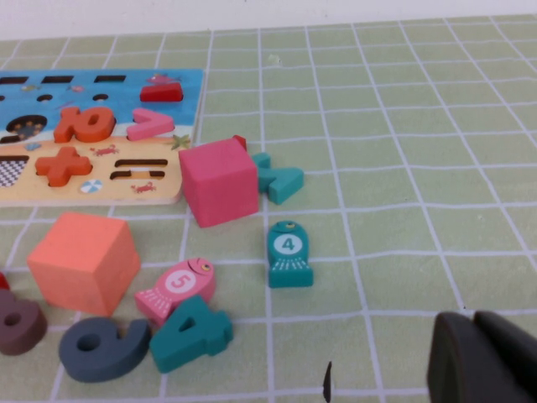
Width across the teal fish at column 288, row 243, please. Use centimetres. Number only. 2.2
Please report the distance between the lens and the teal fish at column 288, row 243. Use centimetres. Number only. 27.8
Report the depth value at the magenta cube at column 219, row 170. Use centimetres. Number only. 29.0
